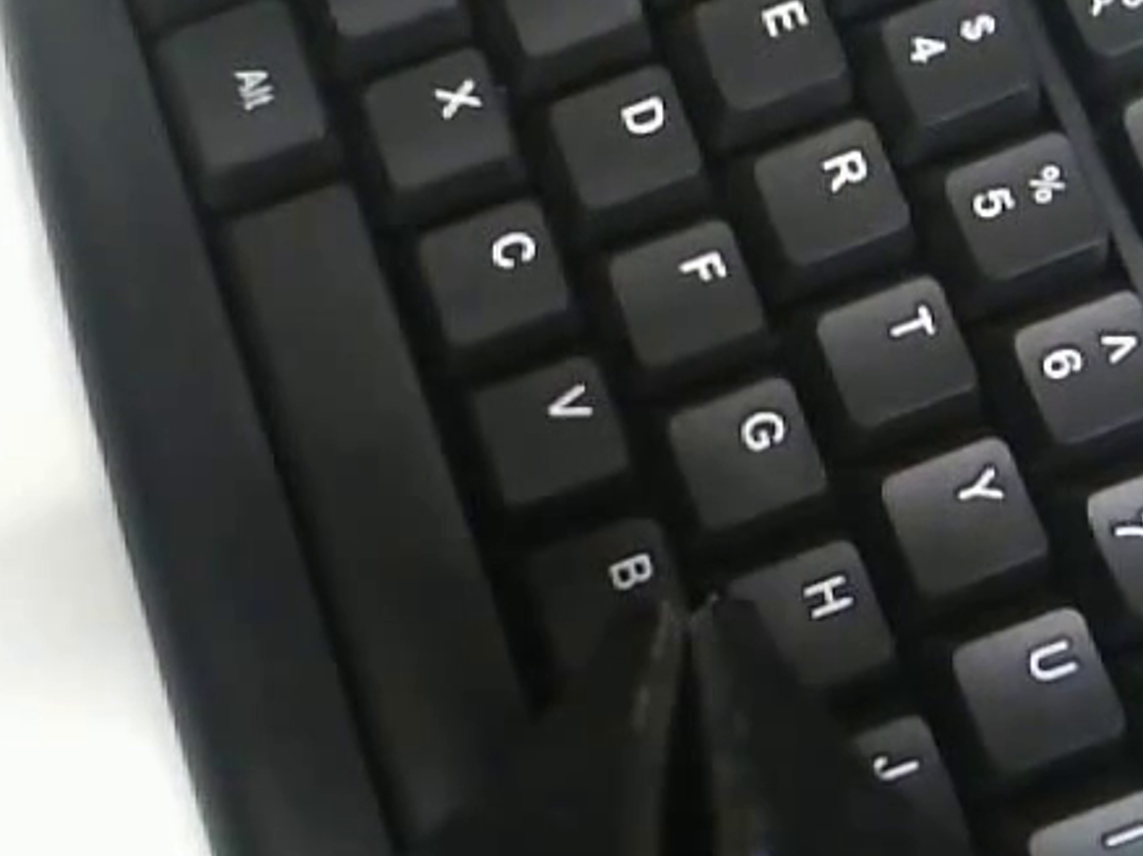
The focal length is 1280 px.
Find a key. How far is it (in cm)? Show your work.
Location: (238, 82)
Edges: (215, 20), (278, 197)
Apparent size = sqrt((278 - 215)^2 + (197 - 20)^2) = 188 px
Physical size ≈ 2.2 cm
Distance = focal length * physical size / apparent size = 1280 * 2.2 / 188 = 15.0 cm
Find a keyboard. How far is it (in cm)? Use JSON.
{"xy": [865, 230], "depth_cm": 14.3}
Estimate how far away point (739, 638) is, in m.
0.106
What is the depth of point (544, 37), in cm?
14.8
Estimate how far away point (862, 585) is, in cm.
13.6
